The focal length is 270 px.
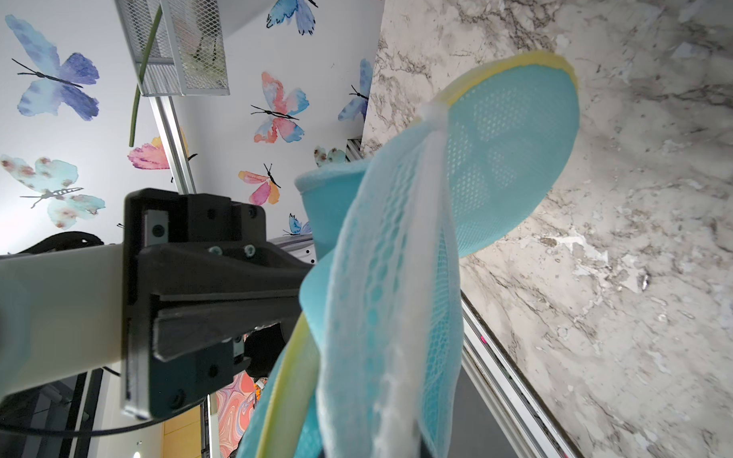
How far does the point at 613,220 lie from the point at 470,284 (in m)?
0.195

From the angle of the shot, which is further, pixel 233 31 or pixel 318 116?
pixel 318 116

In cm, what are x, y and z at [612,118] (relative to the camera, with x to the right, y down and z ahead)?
(20.8, -8.7, 22.6)

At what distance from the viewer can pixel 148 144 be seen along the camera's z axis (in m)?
0.530

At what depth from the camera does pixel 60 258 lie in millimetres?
110

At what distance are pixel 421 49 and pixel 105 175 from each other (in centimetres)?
63.9

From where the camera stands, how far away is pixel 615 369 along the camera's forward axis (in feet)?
0.841

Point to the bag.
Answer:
[503,151]

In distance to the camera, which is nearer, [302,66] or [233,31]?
[233,31]

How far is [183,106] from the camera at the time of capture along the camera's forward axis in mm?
509

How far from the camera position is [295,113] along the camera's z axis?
614 mm

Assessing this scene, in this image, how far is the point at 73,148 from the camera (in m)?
0.488

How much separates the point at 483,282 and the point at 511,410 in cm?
32.6

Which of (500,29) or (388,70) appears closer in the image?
(500,29)

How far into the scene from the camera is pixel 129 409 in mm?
107

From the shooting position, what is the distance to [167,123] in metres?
0.496

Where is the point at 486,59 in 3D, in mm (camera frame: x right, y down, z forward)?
(144, -189, 317)

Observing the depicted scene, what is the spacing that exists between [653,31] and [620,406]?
0.301 meters
